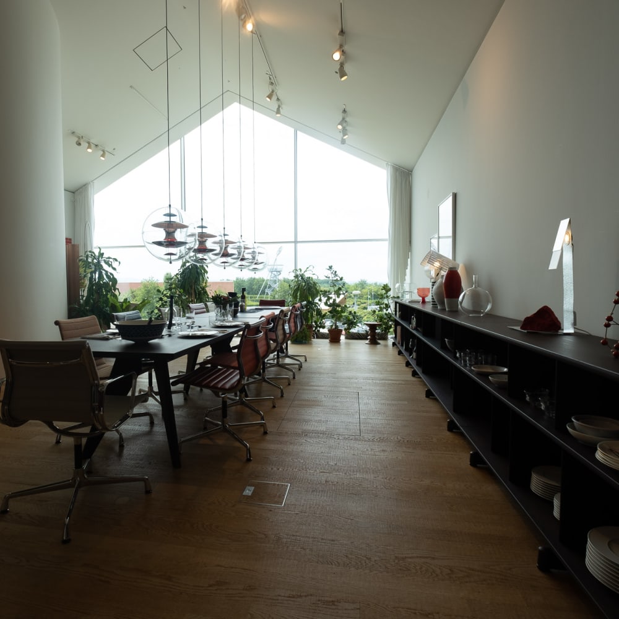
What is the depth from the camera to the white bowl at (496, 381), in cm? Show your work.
Edge pixels: (488, 379), (508, 379)
True span parallel to the image plane: about 11.0 cm
Apparent span = 508 - 488 = 20 px
Focal length: about 380 px
Depth = focal length * true span / apparent span = 380 * 11.0 / 20 = 209.0 cm
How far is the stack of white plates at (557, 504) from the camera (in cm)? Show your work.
Edge pixels: (557, 492), (557, 520)
True span parallel to the image plane: about 11.6 cm
Apparent span = 520 - 492 = 28 px
Depth = focal length * true span / apparent span = 380 * 11.6 / 28 = 157.4 cm
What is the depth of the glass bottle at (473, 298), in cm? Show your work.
Edge pixels: (475, 275), (475, 315)
True span parallel to the image plane: about 31.5 cm
Apparent span = 315 - 275 = 40 px
Depth = focal length * true span / apparent span = 380 * 31.5 / 40 = 299.2 cm
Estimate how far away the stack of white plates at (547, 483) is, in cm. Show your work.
Edge pixels: (547, 465), (547, 500)
True span parallel to the image plane: about 15.7 cm
Apparent span = 500 - 465 = 35 px
Depth = focal length * true span / apparent span = 380 * 15.7 / 35 = 170.5 cm
